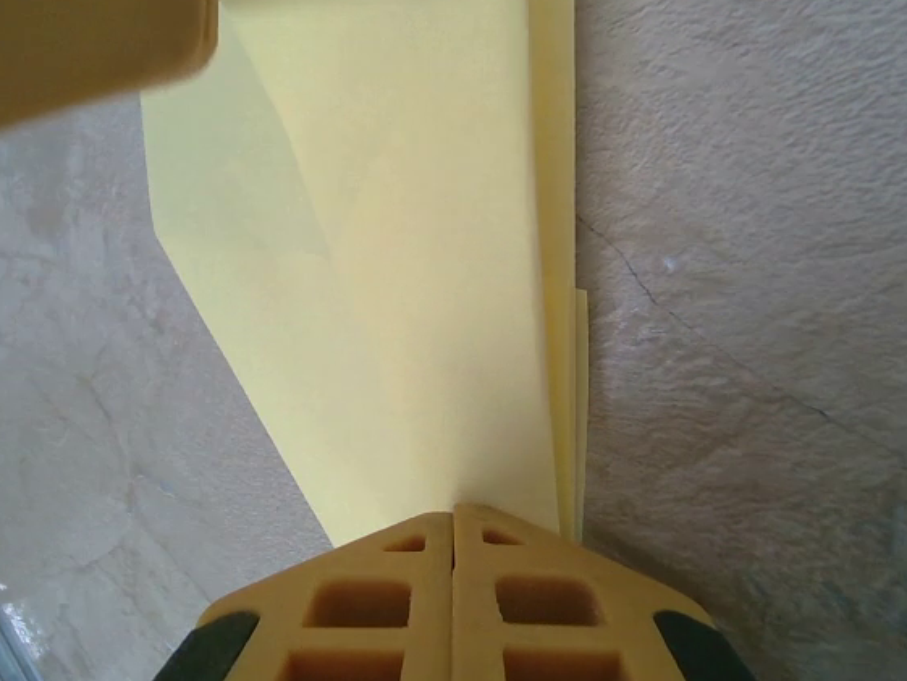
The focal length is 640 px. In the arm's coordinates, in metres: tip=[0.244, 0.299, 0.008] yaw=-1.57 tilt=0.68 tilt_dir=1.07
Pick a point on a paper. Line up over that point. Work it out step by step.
Paper: at (345, 181)
Where the gripper would land: (463, 534)
Offset right in the image ≈ -0.020 m
Offset up in the image ≈ 0.052 m
Image right, in the arm's axes = (cos(yaw), sin(yaw)) = (cos(-1.57), sin(-1.57)) = (0.001, -1.000)
Image up, in the arm's axes = (-sin(yaw), cos(yaw)) = (1.000, 0.001)
Move = offset right × image right + offset up × image up = -0.020 × (0.001, -1.000) + 0.052 × (1.000, 0.001) = (0.052, 0.020) m
Goal = tip + move = (0.244, 0.299) + (0.052, 0.020) = (0.296, 0.319) m
Length of the move = √(0.052² + 0.020²) = 0.056 m
Lined up before the move (within 0.02 m)? 0.056 ≥ 0.02, so no
